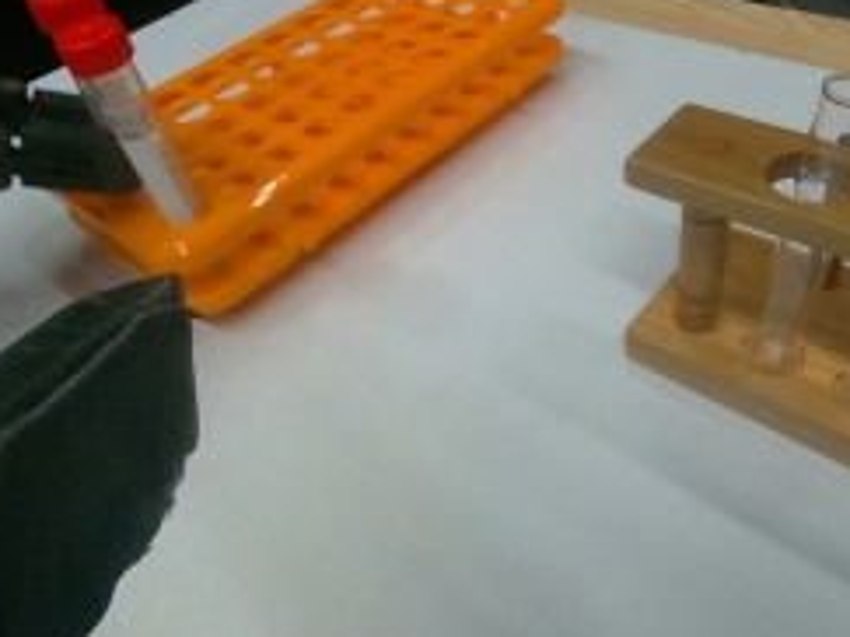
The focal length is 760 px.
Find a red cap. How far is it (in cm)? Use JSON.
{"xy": [92, 43], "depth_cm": 22.8}
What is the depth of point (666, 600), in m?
0.203
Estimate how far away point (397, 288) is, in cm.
30.9
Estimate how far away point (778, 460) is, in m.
0.229
